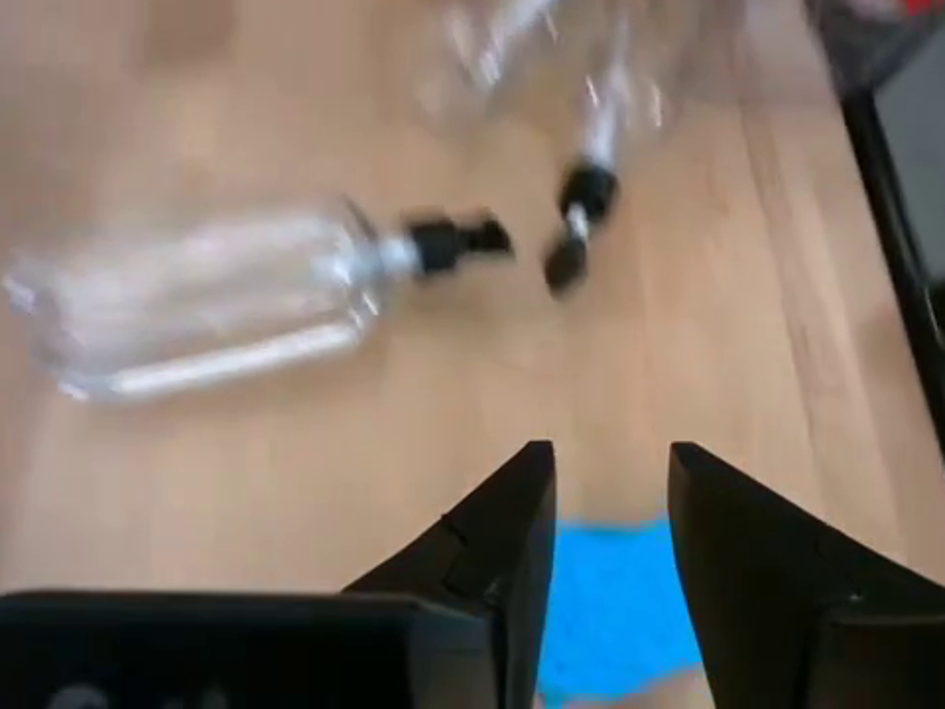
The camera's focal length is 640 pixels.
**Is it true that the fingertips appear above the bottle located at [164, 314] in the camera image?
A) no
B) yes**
A) no

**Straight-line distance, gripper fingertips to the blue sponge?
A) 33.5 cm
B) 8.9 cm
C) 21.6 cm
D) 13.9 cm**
C) 21.6 cm

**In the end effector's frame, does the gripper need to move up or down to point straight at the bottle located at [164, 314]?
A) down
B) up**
A) down

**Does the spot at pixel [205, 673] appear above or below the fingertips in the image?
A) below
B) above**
A) below

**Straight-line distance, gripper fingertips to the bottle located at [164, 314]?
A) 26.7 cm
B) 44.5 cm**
A) 26.7 cm

